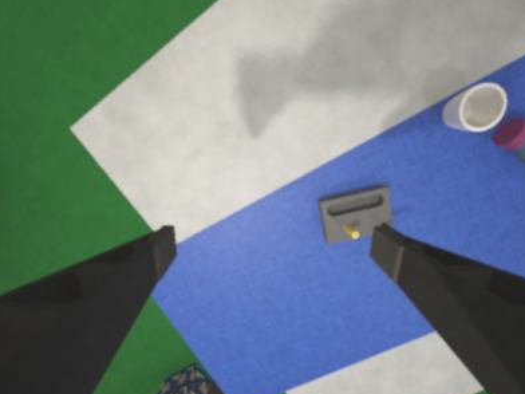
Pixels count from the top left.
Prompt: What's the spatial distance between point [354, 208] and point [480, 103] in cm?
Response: 17.0

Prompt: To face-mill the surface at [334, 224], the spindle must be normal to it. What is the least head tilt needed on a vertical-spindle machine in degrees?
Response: 0

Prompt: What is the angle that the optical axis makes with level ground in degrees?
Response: 79

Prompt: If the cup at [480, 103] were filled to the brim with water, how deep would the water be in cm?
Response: 3.1

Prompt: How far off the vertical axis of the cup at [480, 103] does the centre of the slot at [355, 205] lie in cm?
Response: 15.4

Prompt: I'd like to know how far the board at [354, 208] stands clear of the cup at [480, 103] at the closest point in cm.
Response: 9.0

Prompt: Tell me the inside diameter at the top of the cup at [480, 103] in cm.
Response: 3.9

